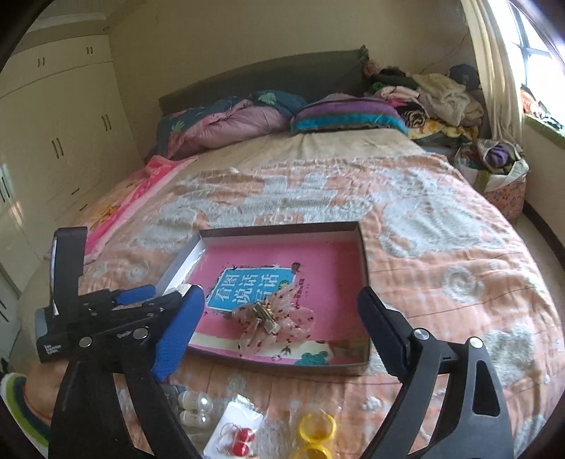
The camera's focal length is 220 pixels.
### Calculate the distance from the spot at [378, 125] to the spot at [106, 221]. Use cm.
About 131.6 centimeters, straight-line.

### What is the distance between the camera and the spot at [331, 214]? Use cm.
42.4 centimeters or so.

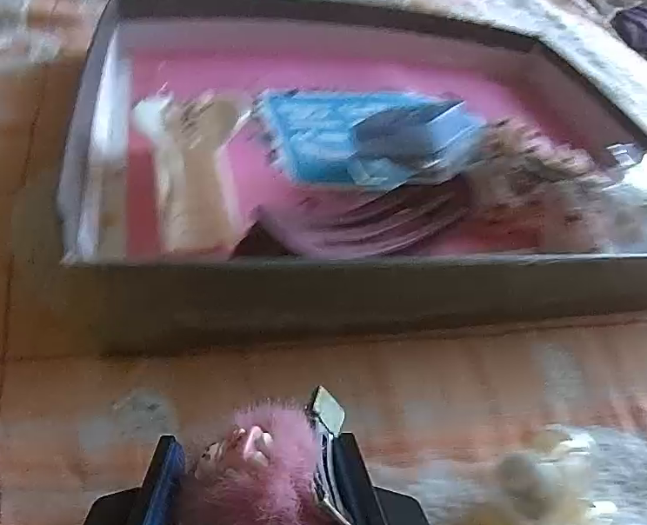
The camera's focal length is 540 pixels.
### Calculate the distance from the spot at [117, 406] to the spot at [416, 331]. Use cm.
About 9.7 centimeters, straight-line.

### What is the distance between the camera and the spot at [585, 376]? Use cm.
18.4 centimeters or so.

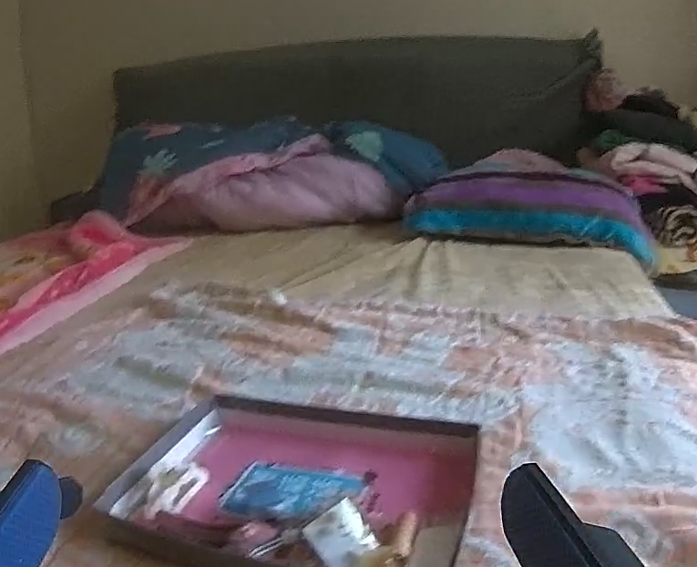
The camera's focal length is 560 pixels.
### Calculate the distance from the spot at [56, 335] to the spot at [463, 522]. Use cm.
About 77.2 centimeters, straight-line.

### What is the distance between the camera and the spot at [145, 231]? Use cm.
156.7 centimeters or so.

